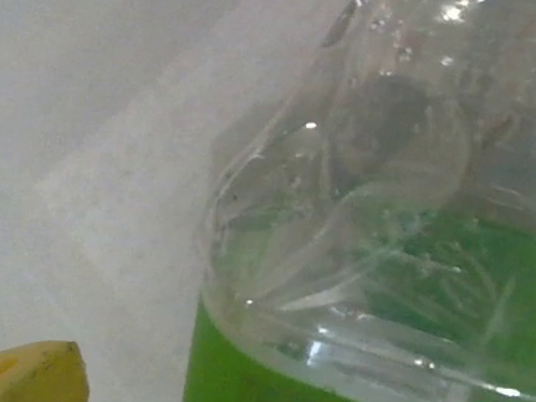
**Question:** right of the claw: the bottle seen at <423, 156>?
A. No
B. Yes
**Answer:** B.

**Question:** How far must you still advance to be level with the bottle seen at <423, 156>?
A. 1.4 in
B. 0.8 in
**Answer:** B.

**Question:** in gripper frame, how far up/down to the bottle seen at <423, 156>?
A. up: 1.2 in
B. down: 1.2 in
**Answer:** A.

